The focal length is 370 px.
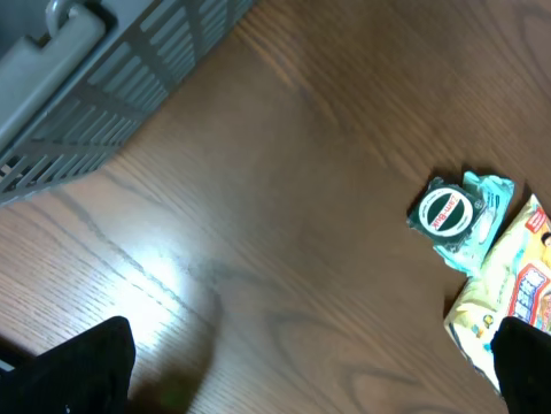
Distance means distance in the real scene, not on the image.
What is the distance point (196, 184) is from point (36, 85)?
279 mm

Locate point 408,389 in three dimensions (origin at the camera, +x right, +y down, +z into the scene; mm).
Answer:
(165, 227, 449)

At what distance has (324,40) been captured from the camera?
1.319 ft

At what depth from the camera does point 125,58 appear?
200 millimetres

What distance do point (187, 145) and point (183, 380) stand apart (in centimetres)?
25.9

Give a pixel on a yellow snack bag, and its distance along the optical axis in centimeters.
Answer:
[514,292], 40.5 centimeters

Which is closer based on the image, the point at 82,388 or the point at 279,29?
the point at 82,388

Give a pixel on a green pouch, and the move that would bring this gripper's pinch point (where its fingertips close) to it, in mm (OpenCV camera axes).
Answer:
(463, 213), offset (194, -27, 289)

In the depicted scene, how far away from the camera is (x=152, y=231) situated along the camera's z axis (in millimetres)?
407

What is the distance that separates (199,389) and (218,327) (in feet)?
0.247

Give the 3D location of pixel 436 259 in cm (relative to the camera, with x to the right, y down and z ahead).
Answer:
(19.6, 6.3, 43.5)

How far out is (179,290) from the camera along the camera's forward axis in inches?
16.34

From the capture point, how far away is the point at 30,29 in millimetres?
369

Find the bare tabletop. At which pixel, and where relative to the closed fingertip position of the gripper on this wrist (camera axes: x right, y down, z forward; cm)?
(286, 207), offset (0.5, -3.3, 32.1)

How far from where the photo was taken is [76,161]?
0.292 metres

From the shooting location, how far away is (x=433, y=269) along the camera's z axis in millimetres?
436

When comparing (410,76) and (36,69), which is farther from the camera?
(410,76)

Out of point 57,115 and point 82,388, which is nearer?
point 82,388

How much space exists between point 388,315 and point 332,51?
12.27 inches

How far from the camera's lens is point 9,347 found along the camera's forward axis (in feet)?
1.336

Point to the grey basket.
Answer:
[113,104]
